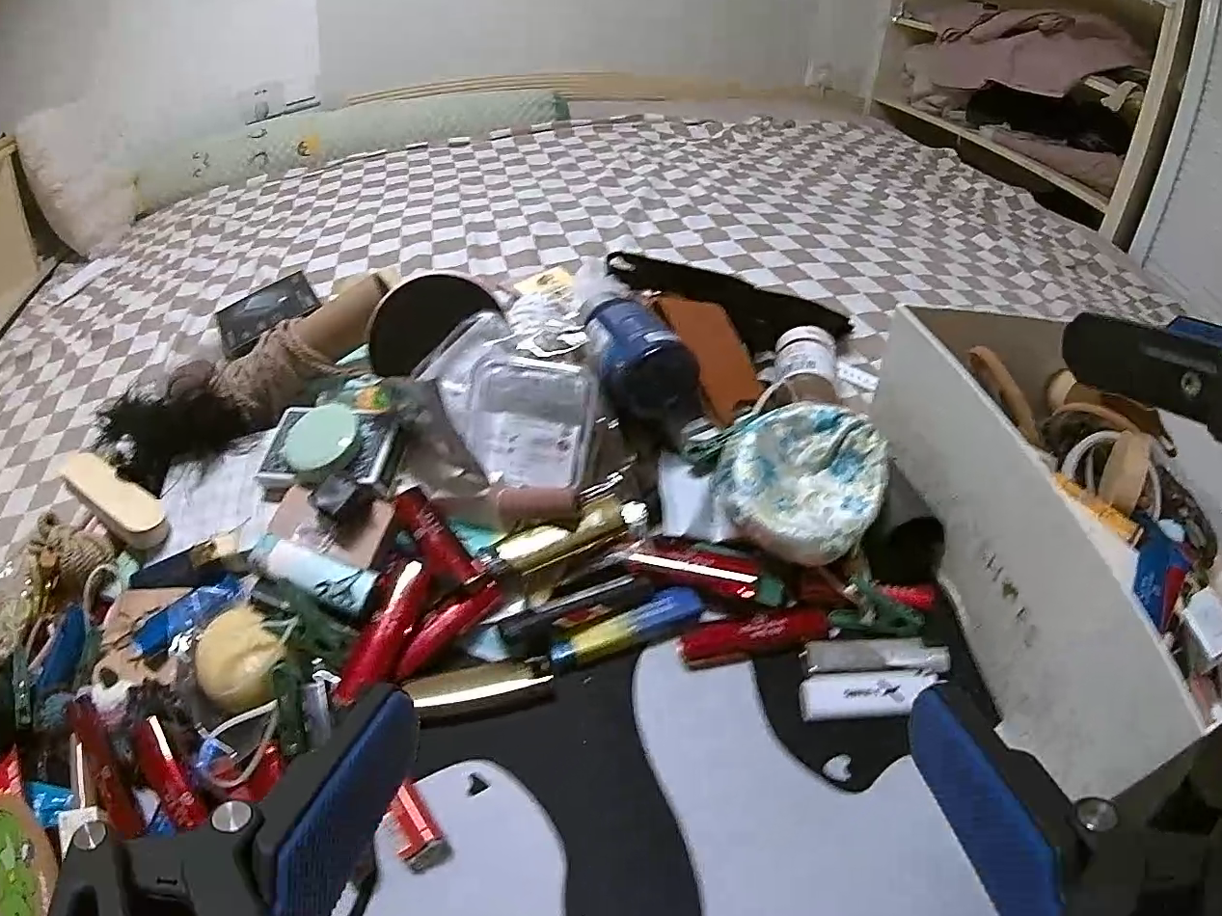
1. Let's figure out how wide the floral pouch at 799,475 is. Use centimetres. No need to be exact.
About 9 centimetres, judging by the image.
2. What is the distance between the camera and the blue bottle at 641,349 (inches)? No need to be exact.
Close to 13 inches.
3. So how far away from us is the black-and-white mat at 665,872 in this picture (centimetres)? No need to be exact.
22 centimetres, roughly.
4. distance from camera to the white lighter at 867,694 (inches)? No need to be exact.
11 inches or so.
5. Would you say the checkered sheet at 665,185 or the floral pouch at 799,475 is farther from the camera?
I think the checkered sheet.
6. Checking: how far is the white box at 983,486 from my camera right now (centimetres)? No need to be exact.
The depth is 28 centimetres.
